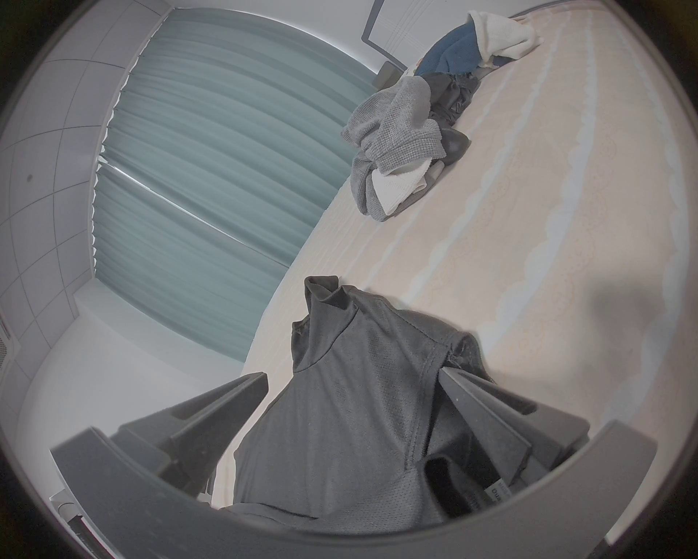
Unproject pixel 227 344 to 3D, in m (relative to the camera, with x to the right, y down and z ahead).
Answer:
(-1.497, 0.788, 1.990)

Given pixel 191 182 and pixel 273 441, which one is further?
pixel 191 182

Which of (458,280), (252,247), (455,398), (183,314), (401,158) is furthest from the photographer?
(183,314)

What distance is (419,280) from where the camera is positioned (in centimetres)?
15.8

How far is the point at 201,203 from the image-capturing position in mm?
1203

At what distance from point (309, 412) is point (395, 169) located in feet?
1.036

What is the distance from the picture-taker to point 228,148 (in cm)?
104.6

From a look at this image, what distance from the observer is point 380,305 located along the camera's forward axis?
0.524ft

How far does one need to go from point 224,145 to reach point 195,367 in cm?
228.9

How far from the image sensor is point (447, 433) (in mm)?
73

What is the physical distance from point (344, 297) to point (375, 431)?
141mm

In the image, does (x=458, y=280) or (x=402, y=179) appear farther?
(x=402, y=179)

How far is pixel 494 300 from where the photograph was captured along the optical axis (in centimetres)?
9.4

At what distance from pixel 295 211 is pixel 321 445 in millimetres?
1480

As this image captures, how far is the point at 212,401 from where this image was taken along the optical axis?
5.4 cm

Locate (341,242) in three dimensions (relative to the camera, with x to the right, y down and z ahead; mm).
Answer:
(-17, -87, 426)

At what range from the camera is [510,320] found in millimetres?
81

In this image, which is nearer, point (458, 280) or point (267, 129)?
point (458, 280)

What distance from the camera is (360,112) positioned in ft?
0.792

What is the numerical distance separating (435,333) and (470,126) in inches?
11.04

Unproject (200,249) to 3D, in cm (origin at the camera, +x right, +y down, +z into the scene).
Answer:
(-133.2, -27.0, 139.4)

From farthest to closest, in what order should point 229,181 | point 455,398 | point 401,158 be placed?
point 229,181
point 401,158
point 455,398

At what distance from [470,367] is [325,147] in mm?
1524
